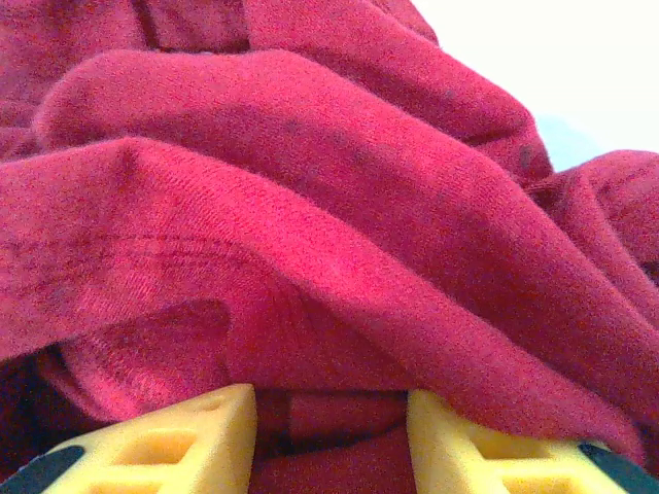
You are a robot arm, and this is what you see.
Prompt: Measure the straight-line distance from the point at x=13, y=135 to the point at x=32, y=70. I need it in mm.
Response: They're about 37 mm apart.

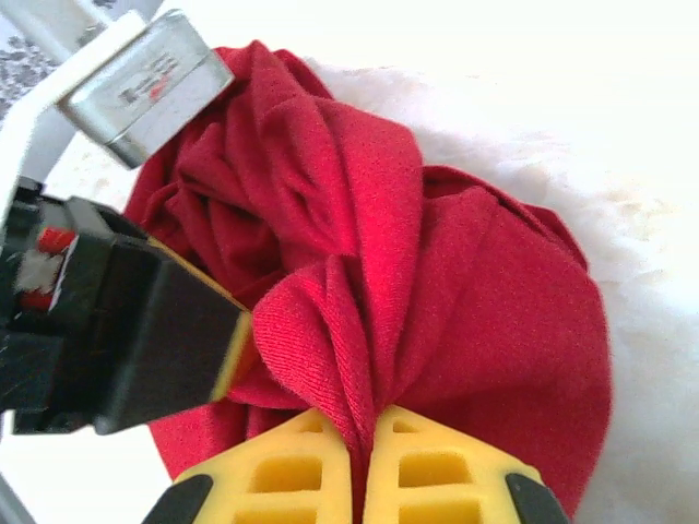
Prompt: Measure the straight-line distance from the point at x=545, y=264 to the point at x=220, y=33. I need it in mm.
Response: They're about 502 mm apart.

